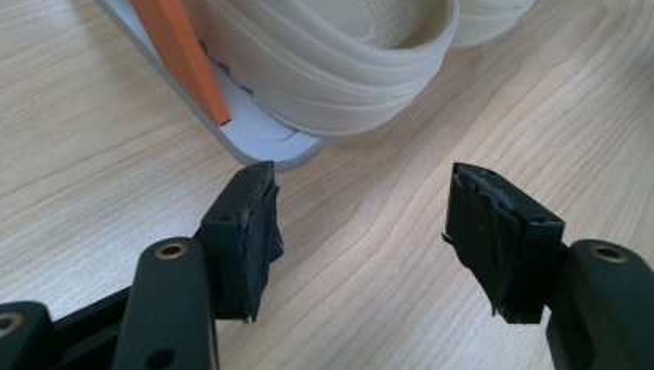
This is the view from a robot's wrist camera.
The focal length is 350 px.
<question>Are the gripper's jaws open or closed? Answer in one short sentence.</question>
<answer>The gripper's jaws are open.</answer>
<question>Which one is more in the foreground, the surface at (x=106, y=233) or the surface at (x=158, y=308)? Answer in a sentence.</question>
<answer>For the surface at (x=106, y=233) versus the surface at (x=158, y=308), closer to the camera is the surface at (x=158, y=308).</answer>
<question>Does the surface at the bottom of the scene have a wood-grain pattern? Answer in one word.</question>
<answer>Yes</answer>
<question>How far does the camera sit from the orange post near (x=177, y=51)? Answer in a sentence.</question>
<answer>Looking through the camera, the orange post near (x=177, y=51) is about 129 mm away.</answer>
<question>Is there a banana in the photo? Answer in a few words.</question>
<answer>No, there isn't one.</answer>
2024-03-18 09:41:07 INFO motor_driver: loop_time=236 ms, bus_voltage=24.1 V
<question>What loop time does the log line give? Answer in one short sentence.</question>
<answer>The loop time is 236 ms.</answer>
